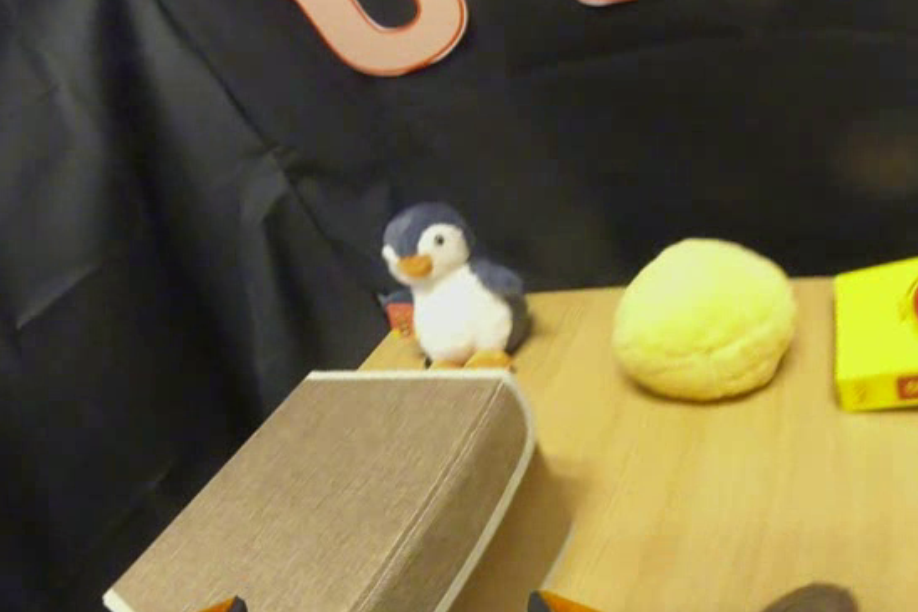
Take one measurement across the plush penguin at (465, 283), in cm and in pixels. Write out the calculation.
Real size ≈ 11.9 cm
Edge pixels: (414, 304), (505, 268)
Apparent size = √((505 - 414)² + (304 - 268)²) = 98 px
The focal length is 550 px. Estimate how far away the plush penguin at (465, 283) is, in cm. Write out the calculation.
Depth = focal length × real size / apparent size = 550 × 11.9 / 98 = 66.8 cm
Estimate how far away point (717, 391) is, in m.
0.438
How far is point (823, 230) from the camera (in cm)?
48.5
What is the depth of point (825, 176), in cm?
44.0
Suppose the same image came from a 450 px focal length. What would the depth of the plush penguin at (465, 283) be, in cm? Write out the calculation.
Depth = focal length × real size / apparent size = 450 × 11.9 / 98 = 54.6 cm
